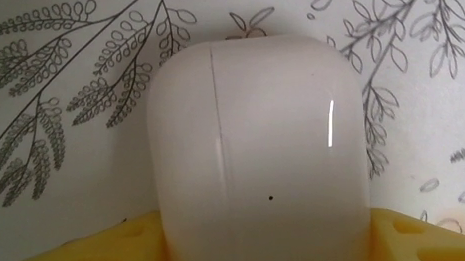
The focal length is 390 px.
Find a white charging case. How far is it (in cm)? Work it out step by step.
Pixel: (257, 145)
Edge pixels: (157, 187), (366, 168)
Apparent span = sqrt((366 - 157)^2 + (187 - 168)^2) = 210 px
Actual span: about 4.2 cm
Depth = focal length * actual span / apparent span = 390 * 4.2 / 210 = 7.8 cm
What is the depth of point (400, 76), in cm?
9.8
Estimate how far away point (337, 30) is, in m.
0.095
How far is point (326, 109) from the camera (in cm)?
7.5
